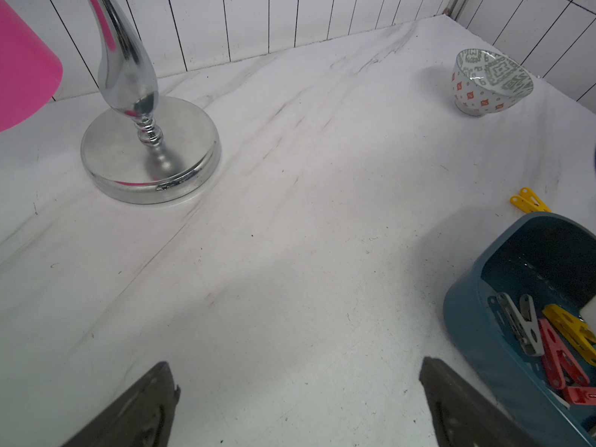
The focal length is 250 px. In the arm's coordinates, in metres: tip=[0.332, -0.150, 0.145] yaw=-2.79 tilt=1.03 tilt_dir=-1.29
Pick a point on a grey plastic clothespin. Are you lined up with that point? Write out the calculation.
Grey plastic clothespin: at (522, 322)
Going straight down, the gripper lands at: (270, 382)
Error right in the image ≈ 0.244 m
Error up in the image ≈ 0.049 m
Image right, in the arm's axes = (cos(yaw), sin(yaw)) = (cos(-2.79), sin(-2.79)) = (-0.939, -0.344)
Image up, in the arm's axes = (-sin(yaw), cos(yaw)) = (0.344, -0.939)
Move = error right × image right + error up × image up = 0.244 × (-0.939, -0.344) + 0.049 × (0.344, -0.939) = (-0.212, -0.130) m
Goal = tip + move = (0.332, -0.150) + (-0.212, -0.130) = (0.120, -0.280) m
Distance to move = √((-0.212)² + (-0.130)²) = 0.249 m
Lined up (within 0.02 m)? 0.249 ≥ 0.02, so no
